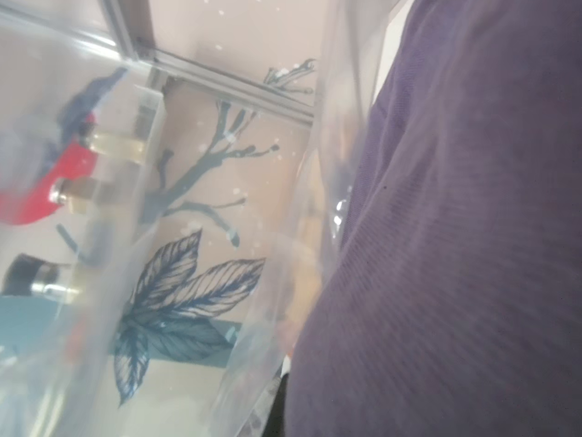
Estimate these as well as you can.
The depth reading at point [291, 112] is 71.9cm.
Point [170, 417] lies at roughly 61.3cm from the camera.
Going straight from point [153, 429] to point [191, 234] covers 34.6cm.
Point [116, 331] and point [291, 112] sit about 55.2cm from each other.
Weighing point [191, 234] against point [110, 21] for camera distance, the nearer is point [110, 21].
